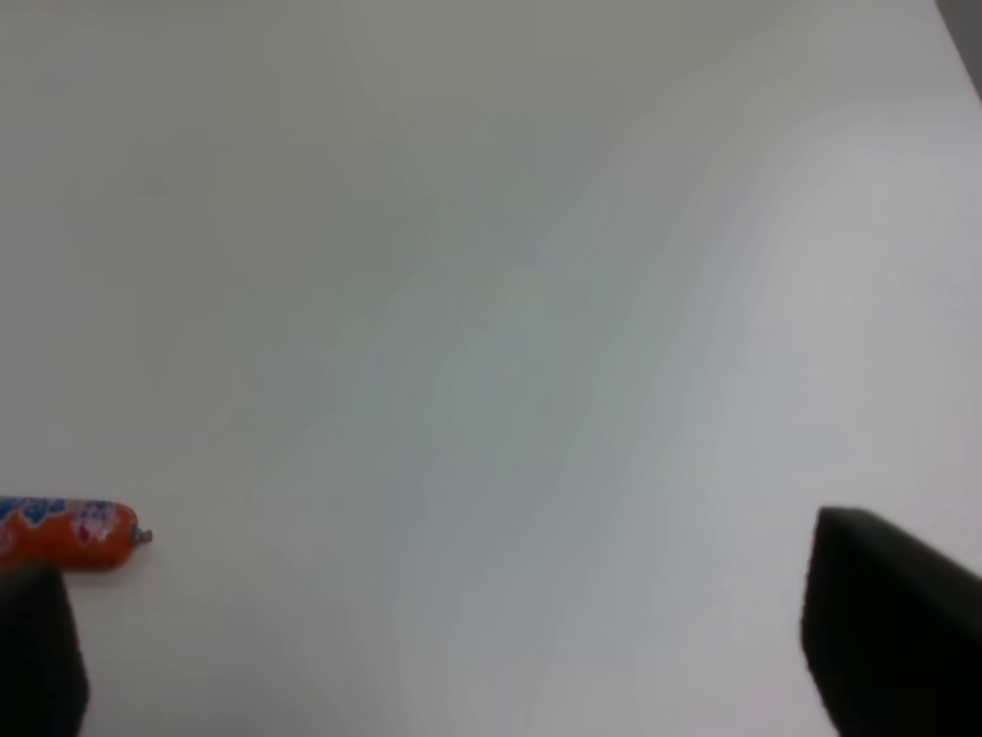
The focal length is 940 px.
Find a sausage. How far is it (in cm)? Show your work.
Pixel: (69, 533)
Opposite edges: (73, 568), (76, 499)
Apparent size = sqrt((76 - 73)^2 + (568 - 499)^2) = 69 px
Real size: about 2.7 cm
Distance from the camera = focal length * real size / apparent size = 940 * 2.7 / 69 = 36.8 cm
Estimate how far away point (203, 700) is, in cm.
35.6
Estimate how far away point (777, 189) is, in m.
0.518
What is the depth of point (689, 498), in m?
0.409
